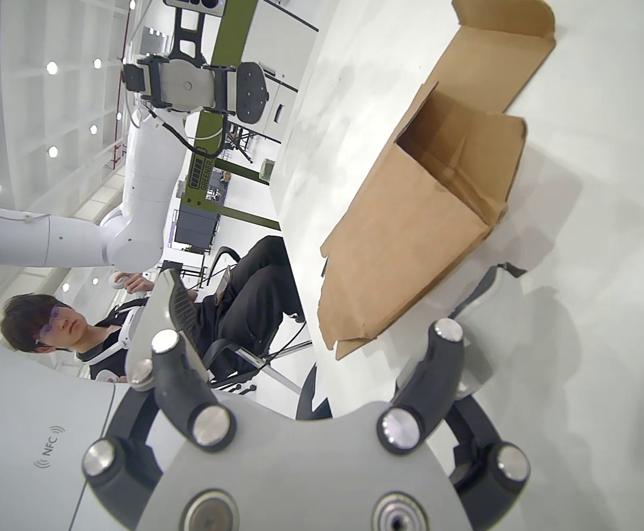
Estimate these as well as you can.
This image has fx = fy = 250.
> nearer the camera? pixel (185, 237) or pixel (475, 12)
Pixel (475, 12)
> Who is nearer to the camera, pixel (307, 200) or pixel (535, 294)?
Pixel (535, 294)
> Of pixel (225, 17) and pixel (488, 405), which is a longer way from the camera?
Pixel (225, 17)
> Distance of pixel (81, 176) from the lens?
Around 4832 mm
